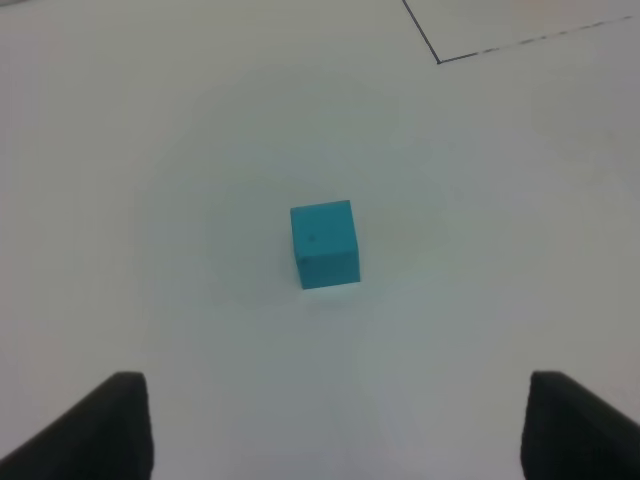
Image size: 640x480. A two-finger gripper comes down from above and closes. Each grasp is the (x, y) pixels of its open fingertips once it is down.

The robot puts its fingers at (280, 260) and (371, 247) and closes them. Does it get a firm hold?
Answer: Yes

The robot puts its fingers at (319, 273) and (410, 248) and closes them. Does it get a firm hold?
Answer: No

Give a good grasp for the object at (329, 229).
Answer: [[280, 257], [373, 248]]

